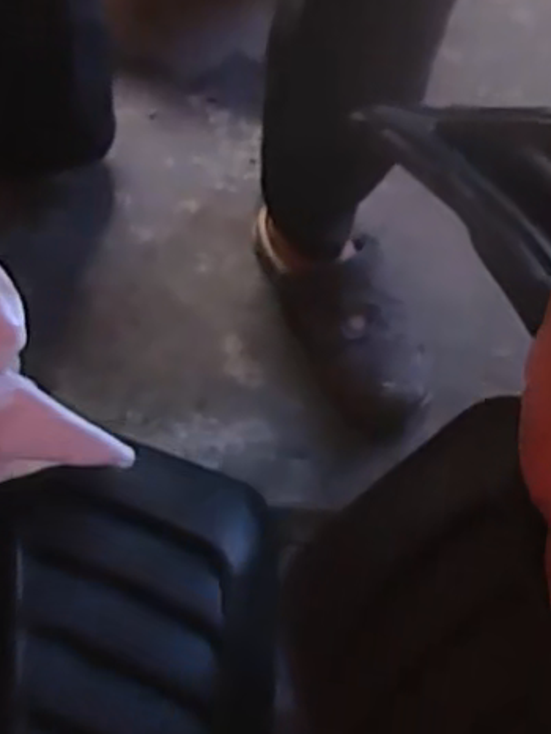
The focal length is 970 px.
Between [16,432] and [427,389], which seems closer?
[16,432]

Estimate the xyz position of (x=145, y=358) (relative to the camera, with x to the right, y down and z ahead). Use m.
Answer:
(-0.131, -0.008, 0.984)

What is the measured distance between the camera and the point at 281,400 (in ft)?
3.162

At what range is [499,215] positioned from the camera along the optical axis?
0.539 metres

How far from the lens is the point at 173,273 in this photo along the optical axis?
102.7cm

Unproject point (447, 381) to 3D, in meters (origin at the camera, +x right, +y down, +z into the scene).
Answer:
(0.168, 0.015, 0.947)

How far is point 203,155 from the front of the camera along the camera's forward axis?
41.83 inches

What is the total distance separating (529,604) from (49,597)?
9.87 inches

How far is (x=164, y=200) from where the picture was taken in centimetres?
104.7

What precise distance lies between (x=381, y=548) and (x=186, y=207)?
2.136 ft

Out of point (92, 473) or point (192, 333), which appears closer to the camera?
point (92, 473)

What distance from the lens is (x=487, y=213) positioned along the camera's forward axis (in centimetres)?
54.5

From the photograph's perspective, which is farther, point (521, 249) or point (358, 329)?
point (358, 329)

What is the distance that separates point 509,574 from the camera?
1.370ft

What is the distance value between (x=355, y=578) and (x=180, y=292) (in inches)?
23.21

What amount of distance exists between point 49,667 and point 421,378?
527 mm

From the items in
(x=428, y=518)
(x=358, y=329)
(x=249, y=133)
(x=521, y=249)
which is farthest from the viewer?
(x=249, y=133)

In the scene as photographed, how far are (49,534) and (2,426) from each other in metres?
0.078

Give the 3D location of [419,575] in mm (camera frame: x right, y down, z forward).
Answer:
(67, 97, 449)

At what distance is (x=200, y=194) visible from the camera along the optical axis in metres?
1.053

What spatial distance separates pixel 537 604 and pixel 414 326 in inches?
22.34

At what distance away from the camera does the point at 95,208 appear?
40.57 inches

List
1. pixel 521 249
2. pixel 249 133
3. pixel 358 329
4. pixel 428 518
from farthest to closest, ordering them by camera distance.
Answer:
1. pixel 249 133
2. pixel 358 329
3. pixel 521 249
4. pixel 428 518
